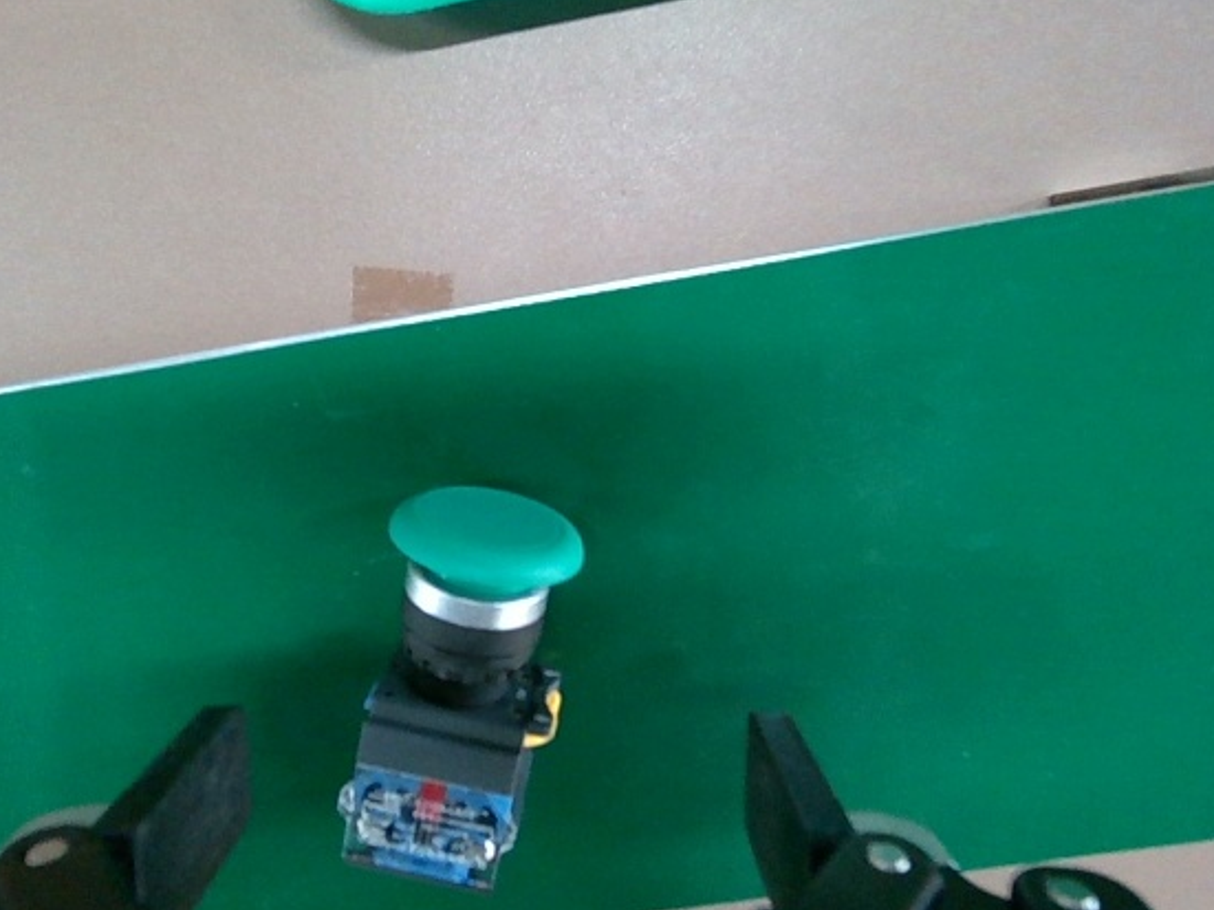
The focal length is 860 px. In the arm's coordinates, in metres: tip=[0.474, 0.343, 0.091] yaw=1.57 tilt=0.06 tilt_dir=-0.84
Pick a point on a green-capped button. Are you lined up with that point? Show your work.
Green-capped button: pixel (468, 664)
Going straight down, the gripper lands at: (504, 734)
Gap right in the picture: about -0.007 m
Gap up in the picture: about 0.014 m
Picture right, in the arm's axes = (cos(yaw), sin(yaw)) = (cos(1.57), sin(1.57)) = (0.001, 1.000)
Picture up, in the arm's axes = (-sin(yaw), cos(yaw)) = (-1.000, 0.001)
Move = gap right * picture right + gap up * picture up = -0.007 * (0.001, 1.000) + 0.014 * (-1.000, 0.001) = (-0.014, -0.007) m
Target = tip + move = (0.474, 0.343) + (-0.014, -0.007) = (0.460, 0.336) m
Length of the move = sqrt((-0.014)^2 + (-0.007)^2) = 0.016 m
Lined up (within 0.02 m)? 0.016 < 0.02, so yes
